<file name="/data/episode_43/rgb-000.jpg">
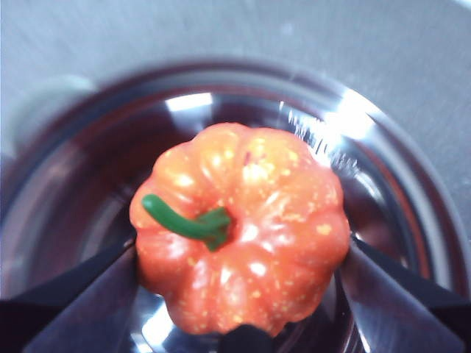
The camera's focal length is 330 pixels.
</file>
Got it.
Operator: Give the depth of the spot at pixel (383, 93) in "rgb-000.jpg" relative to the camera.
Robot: 36.2 cm
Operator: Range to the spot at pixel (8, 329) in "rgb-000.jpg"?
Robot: 5.4 cm
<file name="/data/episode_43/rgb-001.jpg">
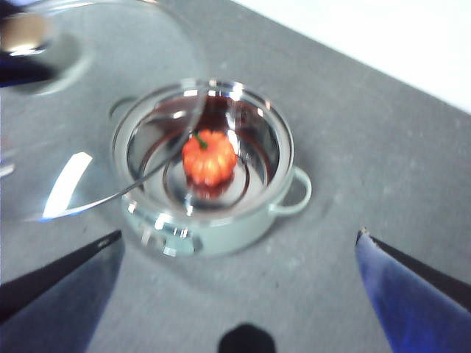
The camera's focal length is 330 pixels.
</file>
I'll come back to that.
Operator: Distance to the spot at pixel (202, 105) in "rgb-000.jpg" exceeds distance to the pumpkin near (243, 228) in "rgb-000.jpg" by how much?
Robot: 9.2 cm
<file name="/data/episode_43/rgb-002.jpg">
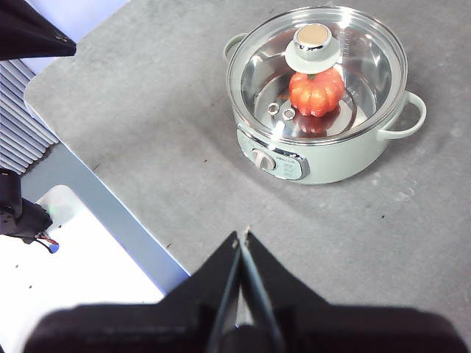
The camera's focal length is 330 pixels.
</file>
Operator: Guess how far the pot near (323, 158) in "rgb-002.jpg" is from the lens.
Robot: 42.9 cm
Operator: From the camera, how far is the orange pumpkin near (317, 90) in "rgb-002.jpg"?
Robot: 47.3 cm
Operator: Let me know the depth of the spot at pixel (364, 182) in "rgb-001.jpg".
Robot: 57.6 cm
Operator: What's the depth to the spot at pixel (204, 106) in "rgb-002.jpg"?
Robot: 63.7 cm
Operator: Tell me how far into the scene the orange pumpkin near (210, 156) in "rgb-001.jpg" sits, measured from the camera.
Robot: 45.3 cm
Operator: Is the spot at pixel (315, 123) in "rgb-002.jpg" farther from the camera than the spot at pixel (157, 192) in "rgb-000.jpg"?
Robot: Yes
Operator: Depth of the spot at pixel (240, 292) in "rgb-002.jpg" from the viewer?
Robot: 11.6 cm
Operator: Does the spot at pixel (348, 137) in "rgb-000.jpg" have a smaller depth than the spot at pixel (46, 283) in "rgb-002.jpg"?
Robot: Yes
